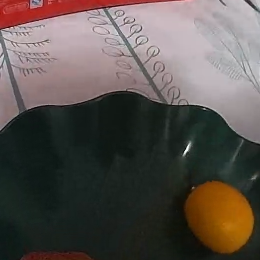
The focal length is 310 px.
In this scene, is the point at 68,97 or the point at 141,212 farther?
the point at 68,97

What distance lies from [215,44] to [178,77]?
6.1 centimetres

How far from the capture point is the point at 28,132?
13.7 centimetres

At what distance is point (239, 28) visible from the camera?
0.880 ft

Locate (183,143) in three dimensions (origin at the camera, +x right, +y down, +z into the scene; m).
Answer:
(0.029, 0.006, 0.162)

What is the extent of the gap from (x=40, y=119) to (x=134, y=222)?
67 millimetres

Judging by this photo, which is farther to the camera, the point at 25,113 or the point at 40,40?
the point at 40,40

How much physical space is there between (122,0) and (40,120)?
141mm

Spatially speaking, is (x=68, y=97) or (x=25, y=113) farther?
(x=68, y=97)

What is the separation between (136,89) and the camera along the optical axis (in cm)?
19.6

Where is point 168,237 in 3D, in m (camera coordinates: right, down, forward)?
(0.021, 0.052, 0.146)

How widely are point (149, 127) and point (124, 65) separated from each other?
64 millimetres

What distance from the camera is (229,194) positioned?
138mm

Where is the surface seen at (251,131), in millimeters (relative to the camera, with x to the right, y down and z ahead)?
(86, -3, 205)

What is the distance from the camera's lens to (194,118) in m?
0.163

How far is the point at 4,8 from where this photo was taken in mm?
181

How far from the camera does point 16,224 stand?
0.127 meters

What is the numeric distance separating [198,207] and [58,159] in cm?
7.0

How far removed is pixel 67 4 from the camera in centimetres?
20.9

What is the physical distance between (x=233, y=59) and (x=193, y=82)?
2.18 inches

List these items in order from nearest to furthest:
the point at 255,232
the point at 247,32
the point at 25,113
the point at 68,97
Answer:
1. the point at 25,113
2. the point at 255,232
3. the point at 68,97
4. the point at 247,32

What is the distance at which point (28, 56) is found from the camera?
19.1 cm

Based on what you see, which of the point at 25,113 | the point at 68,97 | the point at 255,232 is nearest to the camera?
the point at 25,113
